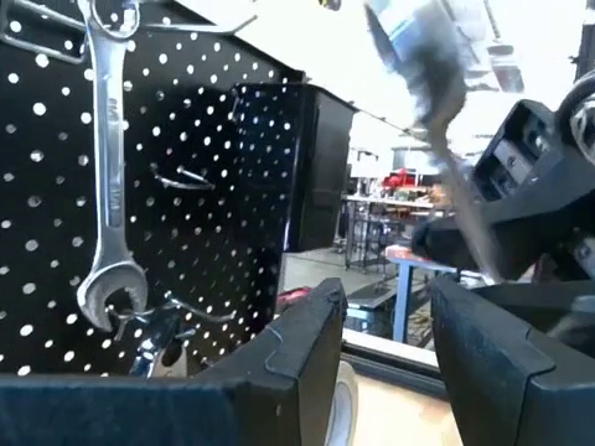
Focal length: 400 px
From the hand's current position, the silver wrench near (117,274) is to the left.
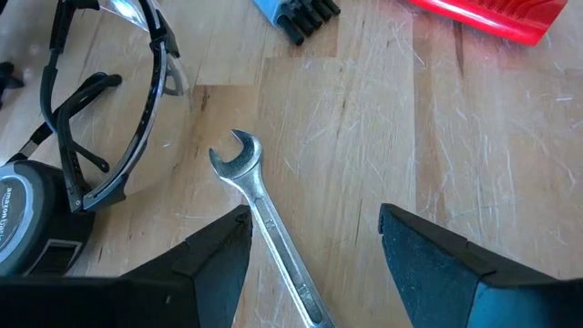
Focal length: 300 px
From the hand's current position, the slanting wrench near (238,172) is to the left.
